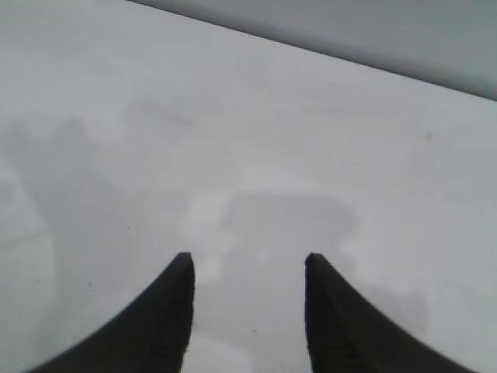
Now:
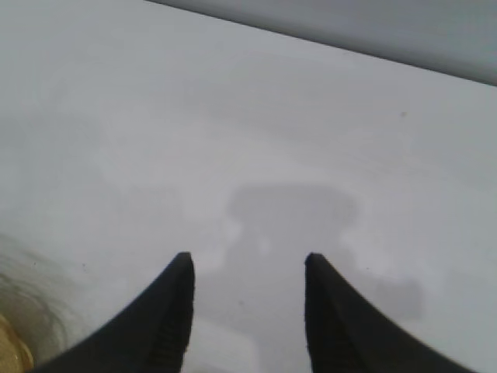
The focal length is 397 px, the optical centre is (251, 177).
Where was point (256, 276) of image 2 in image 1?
[257, 291]
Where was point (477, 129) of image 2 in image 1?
out of view
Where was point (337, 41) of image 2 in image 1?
[350, 54]
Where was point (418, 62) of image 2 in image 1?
[431, 79]
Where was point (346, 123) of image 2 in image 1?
[356, 138]
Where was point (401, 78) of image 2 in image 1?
[414, 94]
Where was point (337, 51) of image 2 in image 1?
[350, 64]
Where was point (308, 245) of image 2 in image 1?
hidden
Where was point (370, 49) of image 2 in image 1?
[382, 64]
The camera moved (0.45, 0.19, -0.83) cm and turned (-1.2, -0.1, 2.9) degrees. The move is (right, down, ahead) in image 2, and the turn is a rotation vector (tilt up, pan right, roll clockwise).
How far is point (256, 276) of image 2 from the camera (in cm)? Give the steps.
In image 1: (257, 291)
Lens distortion: small
With the camera's turn undone = (257, 291) rotated by (1.2, 0.1, -2.9) degrees = (263, 282)
Parallax in x = 263 − 256 = 7 px, too small to triangulate
Estimated depth ≈ 28.9 cm
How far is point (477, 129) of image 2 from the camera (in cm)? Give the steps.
In image 1: out of view, so can't triangulate
Estimated depth ≈ 30.2 cm
